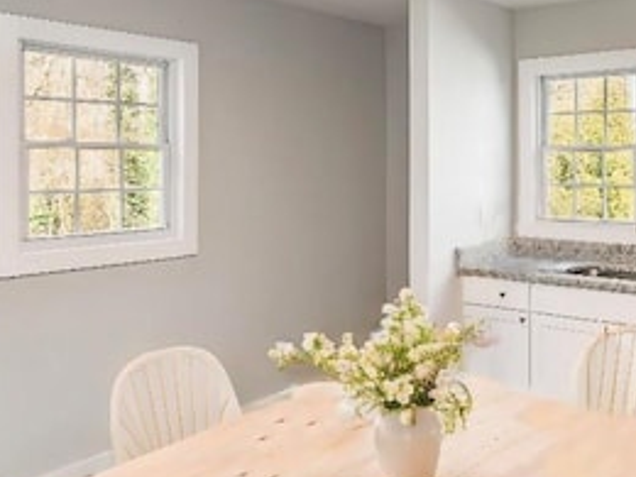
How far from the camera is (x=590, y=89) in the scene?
4.02m

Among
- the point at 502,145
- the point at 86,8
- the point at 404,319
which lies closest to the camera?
the point at 404,319

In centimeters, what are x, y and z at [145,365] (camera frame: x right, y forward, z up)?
(-50, 239, -38)

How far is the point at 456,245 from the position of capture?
3.90m

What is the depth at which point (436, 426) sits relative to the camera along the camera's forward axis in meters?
1.70

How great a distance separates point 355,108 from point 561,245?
1.65 m

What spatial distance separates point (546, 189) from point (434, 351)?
2885mm

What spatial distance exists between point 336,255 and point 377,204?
0.54 m

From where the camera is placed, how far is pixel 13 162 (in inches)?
130

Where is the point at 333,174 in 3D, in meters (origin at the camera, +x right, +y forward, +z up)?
(0.13, 4.69, 0.42)

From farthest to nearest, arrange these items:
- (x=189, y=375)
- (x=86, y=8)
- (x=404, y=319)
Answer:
(x=86, y=8) > (x=189, y=375) > (x=404, y=319)

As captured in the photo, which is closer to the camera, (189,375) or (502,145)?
(189,375)

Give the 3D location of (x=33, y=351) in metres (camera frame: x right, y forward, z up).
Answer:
(-1.20, 3.46, -0.47)

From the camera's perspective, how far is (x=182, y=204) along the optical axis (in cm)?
389

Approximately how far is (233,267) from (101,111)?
1.09 meters

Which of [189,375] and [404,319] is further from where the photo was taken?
[189,375]

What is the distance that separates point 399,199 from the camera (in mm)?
5064

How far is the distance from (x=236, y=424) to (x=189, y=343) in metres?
1.84

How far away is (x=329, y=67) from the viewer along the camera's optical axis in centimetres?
458

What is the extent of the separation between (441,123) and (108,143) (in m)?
1.65

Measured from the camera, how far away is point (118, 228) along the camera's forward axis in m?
3.79

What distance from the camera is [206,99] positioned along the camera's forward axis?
394cm
